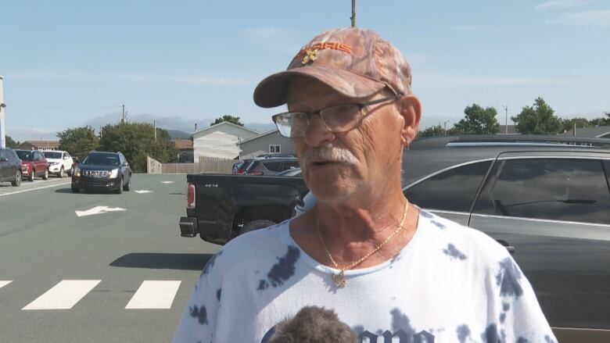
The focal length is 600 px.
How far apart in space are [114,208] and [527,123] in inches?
1542

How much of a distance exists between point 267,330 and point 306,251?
225 millimetres

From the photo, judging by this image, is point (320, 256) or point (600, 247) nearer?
point (320, 256)

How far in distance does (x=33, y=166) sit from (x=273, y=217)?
28.8 m

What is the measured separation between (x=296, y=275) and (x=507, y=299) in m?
0.54

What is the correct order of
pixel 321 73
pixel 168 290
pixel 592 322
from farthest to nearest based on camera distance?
pixel 168 290
pixel 592 322
pixel 321 73

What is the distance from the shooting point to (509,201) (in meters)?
4.27

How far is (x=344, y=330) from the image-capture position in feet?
4.47

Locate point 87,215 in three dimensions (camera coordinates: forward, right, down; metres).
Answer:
(15.23, -5.52, 1.11)

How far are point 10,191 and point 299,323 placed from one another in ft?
80.7

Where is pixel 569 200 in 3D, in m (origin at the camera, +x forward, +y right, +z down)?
(4.28, 1.89, 0.21)

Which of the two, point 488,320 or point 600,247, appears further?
point 600,247

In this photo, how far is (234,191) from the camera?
7.75m

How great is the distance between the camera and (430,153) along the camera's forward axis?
4.58m

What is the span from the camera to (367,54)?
1491mm

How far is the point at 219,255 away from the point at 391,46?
718 millimetres

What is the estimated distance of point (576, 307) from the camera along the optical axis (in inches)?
153

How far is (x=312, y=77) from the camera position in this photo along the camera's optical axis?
1.43m

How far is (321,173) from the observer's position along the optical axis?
150cm

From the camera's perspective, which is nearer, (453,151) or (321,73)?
(321,73)

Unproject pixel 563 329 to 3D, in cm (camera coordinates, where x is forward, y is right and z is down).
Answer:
(388, 168, 102)

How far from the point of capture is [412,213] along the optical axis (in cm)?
169

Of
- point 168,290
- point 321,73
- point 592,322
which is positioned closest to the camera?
point 321,73
